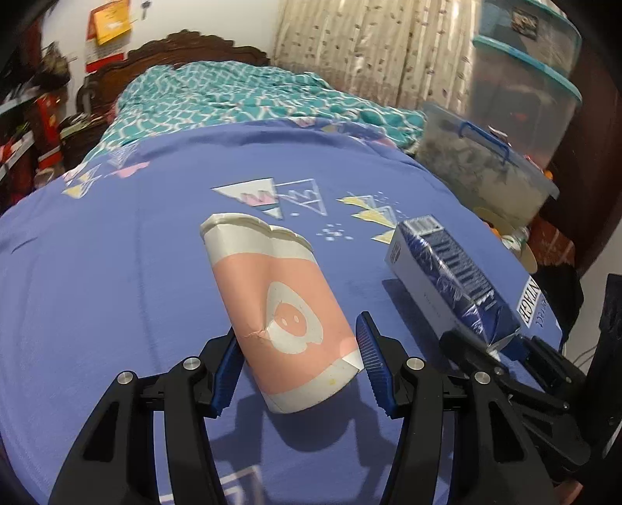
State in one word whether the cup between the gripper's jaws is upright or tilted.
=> Tilted
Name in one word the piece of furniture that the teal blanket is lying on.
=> Bed
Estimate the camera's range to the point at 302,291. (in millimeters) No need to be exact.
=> 107 mm.
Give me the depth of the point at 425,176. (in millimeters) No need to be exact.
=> 450 mm.
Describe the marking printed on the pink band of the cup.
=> It is a white rounded shape with a pink circle inside it.
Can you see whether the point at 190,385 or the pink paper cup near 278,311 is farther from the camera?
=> The pink paper cup near 278,311.
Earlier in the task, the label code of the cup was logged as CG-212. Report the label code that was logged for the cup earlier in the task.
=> The label code logged for the cup was CG-212.
